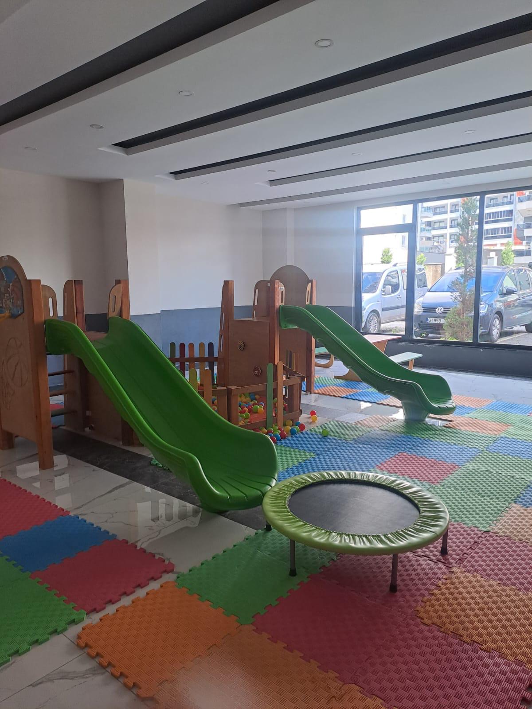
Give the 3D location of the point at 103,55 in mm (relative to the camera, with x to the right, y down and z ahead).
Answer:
(-1252, -2310, 3748)

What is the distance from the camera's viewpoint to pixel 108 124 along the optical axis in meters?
4.61

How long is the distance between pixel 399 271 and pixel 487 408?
3.69 metres

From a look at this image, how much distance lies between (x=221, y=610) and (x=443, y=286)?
23.4 ft

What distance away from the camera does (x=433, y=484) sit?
347cm

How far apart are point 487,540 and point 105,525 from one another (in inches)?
87.5

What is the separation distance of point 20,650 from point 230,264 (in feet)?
25.9

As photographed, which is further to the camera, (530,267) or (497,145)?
(530,267)

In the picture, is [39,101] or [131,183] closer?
[39,101]

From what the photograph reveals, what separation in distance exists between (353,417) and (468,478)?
5.87 ft

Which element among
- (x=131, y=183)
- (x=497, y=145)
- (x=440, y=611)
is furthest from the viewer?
(x=131, y=183)

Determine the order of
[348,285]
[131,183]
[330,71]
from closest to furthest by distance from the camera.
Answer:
[330,71] → [131,183] → [348,285]

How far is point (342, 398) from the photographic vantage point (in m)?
6.17

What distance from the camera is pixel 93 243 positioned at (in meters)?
7.33

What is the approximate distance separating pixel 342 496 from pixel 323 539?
0.54m

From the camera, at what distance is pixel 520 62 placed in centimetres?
345

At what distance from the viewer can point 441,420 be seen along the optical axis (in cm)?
509

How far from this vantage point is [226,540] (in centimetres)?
275

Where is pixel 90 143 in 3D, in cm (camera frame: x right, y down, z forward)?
(-188, -227, 521)

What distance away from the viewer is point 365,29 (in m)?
3.02

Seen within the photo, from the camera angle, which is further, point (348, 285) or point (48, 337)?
point (348, 285)

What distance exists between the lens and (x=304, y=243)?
30.9 feet

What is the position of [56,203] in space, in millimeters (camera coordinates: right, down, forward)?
(-2953, -2128, 6840)
